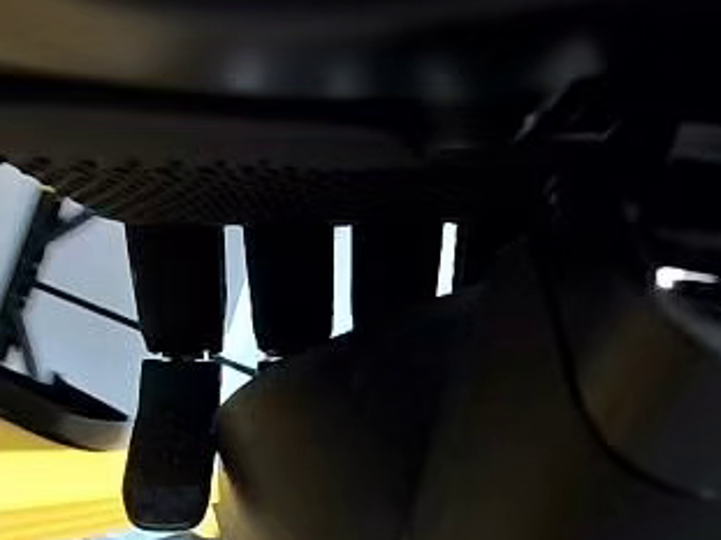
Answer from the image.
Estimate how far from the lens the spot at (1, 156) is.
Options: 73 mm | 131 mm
73 mm
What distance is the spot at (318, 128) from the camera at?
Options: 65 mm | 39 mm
65 mm
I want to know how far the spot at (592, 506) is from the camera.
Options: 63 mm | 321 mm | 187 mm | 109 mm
63 mm
